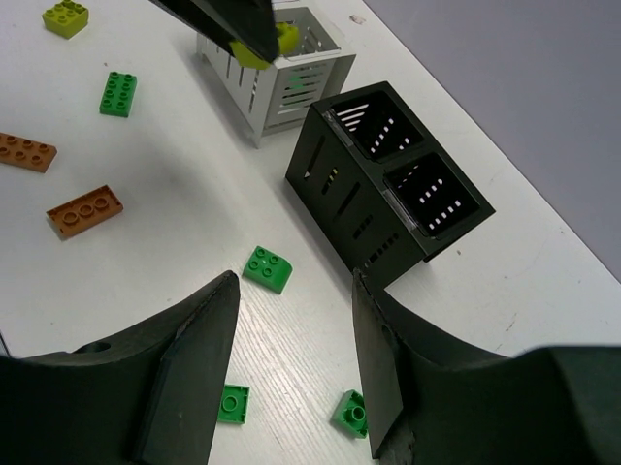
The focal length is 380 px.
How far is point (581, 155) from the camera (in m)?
0.539
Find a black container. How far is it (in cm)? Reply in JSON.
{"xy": [380, 186], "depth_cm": 35.4}
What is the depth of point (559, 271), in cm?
54.5
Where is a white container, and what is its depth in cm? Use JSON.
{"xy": [275, 97], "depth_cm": 42.8}
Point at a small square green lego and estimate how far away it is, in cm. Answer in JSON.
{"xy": [266, 268], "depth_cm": 40.4}
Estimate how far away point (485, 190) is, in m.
0.579
